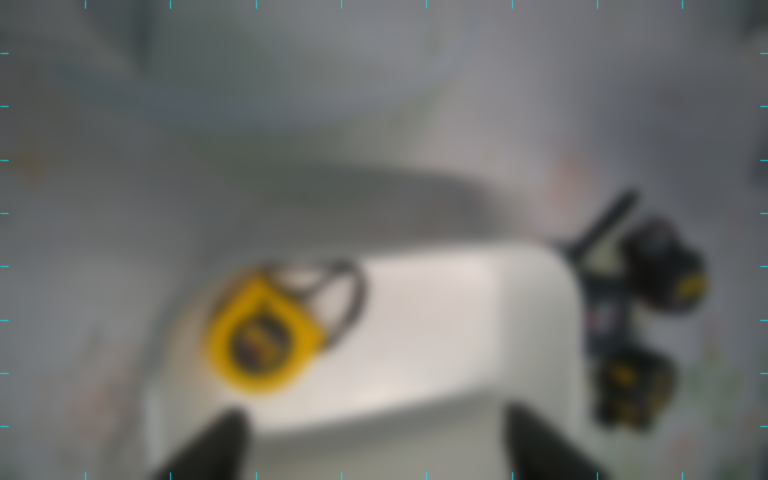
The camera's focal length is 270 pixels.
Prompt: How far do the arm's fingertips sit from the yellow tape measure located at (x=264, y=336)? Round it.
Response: Roughly 9 cm.

